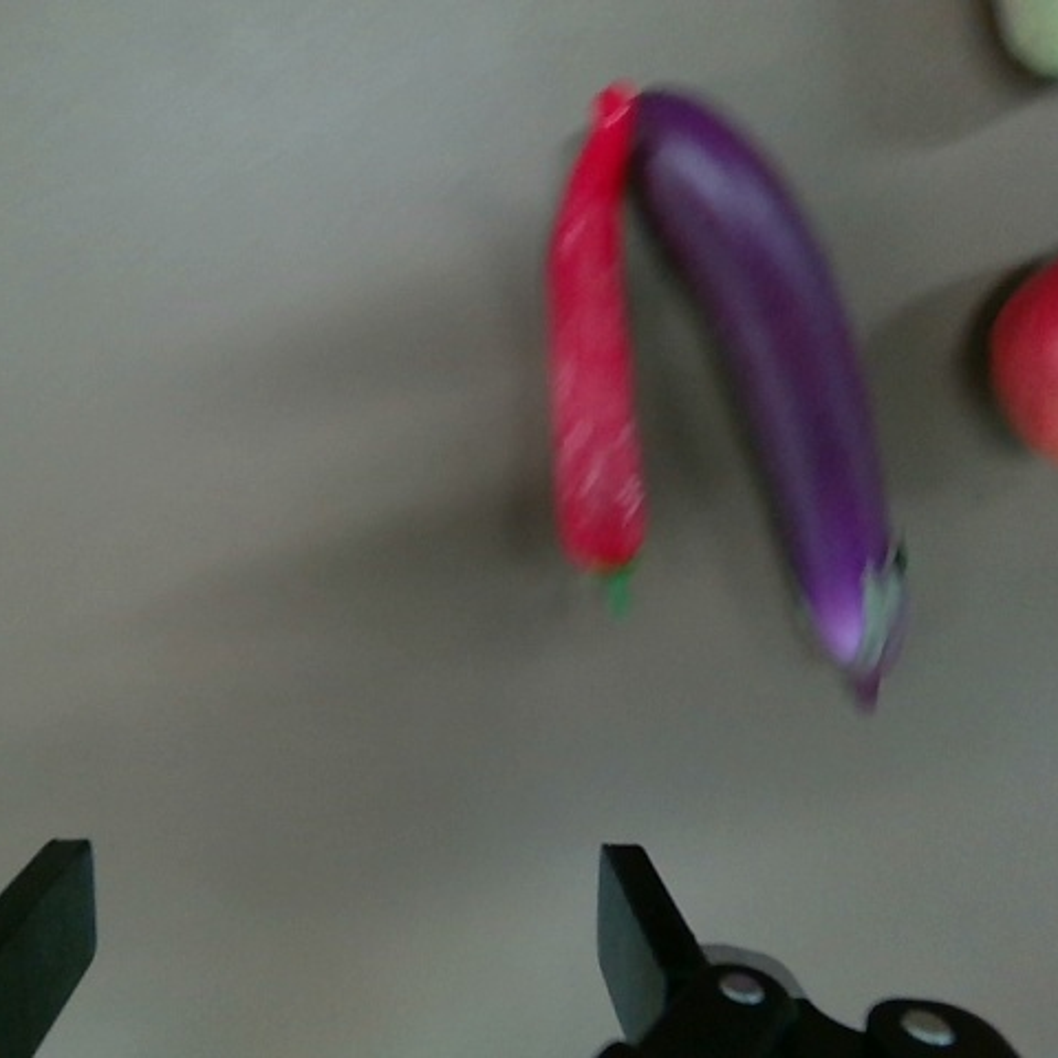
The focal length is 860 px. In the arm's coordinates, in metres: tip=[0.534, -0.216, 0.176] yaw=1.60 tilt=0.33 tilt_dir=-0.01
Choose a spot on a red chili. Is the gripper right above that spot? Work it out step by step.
Red chili: pixel (600, 494)
Where the gripper would land: (379, 513)
Offset right in the image ≈ 0.077 m
Offset up in the image ≈ 0.016 m
Image right, in the arm's axes = (cos(yaw), sin(yaw)) = (cos(1.60), sin(1.60)) = (-0.029, 1.000)
Image up, in the arm's axes = (-sin(yaw), cos(yaw)) = (-1.000, -0.029)
Move = offset right * image right + offset up * image up = 0.077 * (-0.029, 1.000) + 0.016 * (-1.000, -0.029) = (-0.018, 0.077) m
Goal = tip + move = (0.534, -0.216) + (-0.018, 0.077) = (0.516, -0.139) m
Distance to move = sqrt((-0.018)^2 + 0.077^2) = 0.079 m
Lined up (within 0.02 m)? 0.079 >= 0.02, so no
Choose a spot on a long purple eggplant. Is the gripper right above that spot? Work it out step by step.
Long purple eggplant: pixel (728, 219)
Where the gripper would land: (379, 513)
Offset right in the image ≈ 0.108 m
Offset up in the image ≈ 0.106 m
Image right, in the arm's axes = (cos(yaw), sin(yaw)) = (cos(1.60), sin(1.60)) = (-0.029, 1.000)
Image up, in the arm's axes = (-sin(yaw), cos(yaw)) = (-1.000, -0.029)
Move = offset right * image right + offset up * image up = 0.108 * (-0.029, 1.000) + 0.106 * (-1.000, -0.029) = (-0.109, 0.105) m
Goal = tip + move = (0.534, -0.216) + (-0.109, 0.105) = (0.425, -0.111) m
Distance to move = sqrt((-0.109)^2 + 0.105^2) = 0.151 m
Lined up (within 0.02 m)? 0.151 >= 0.02, so no
